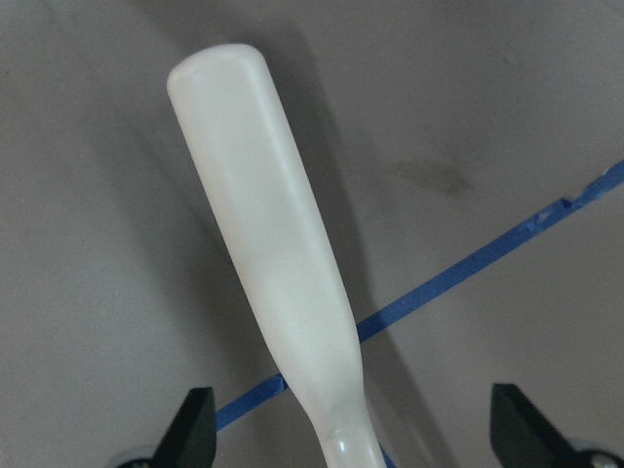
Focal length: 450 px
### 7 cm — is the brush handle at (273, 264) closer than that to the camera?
No

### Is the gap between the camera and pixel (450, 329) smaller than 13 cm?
No

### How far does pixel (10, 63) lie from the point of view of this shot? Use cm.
Its depth is about 21.4 cm.

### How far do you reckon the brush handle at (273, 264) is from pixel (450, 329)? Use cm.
My estimate is 11.6 cm.

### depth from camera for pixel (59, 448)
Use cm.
Somewhere near 25.3 cm.

